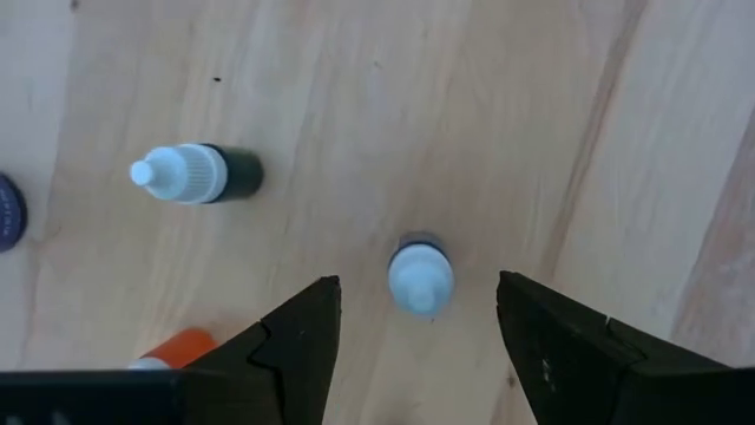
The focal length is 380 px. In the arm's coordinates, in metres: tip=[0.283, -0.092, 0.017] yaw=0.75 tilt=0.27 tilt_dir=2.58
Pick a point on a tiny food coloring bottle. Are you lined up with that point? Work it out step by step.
Tiny food coloring bottle: pixel (420, 280)
Going straight down, the gripper lands at: (416, 282)
Offset right in the image: about 0.001 m
Offset up in the image: about 0.003 m
Image right, in the arm's axes = (cos(yaw), sin(yaw)) = (cos(0.75), sin(0.75)) = (0.732, 0.682)
Image up, in the arm's axes = (-sin(yaw), cos(yaw)) = (-0.682, 0.732)
Move = offset right * image right + offset up * image up = 0.001 * (0.732, 0.682) + 0.003 * (-0.682, 0.732) = (-0.001, 0.003) m
Goal = tip + move = (0.283, -0.092) + (-0.001, 0.003) = (0.282, -0.089) m
Length of the move = sqrt((-0.001)^2 + 0.003^2) = 0.003 m
Lined up (within 0.02 m)? 0.003 < 0.02, so yes
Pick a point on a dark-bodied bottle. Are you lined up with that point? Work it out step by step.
Dark-bodied bottle: pixel (194, 174)
Going straight down, the gripper lands at: (416, 282)
Offset right in the image: about -0.060 m
Offset up in the image: about 0.031 m
Image right, in the arm's axes = (cos(yaw), sin(yaw)) = (cos(0.75), sin(0.75)) = (0.732, 0.682)
Image up, in the arm's axes = (-sin(yaw), cos(yaw)) = (-0.682, 0.732)
Move = offset right * image right + offset up * image up = -0.060 * (0.732, 0.682) + 0.031 * (-0.682, 0.732) = (-0.065, -0.018) m
Goal = tip + move = (0.283, -0.092) + (-0.065, -0.018) = (0.218, -0.110) m
Length of the move = sqrt((-0.065)^2 + (-0.018)^2) = 0.067 m
Lined up (within 0.02 m)? 0.067 >= 0.02, so no
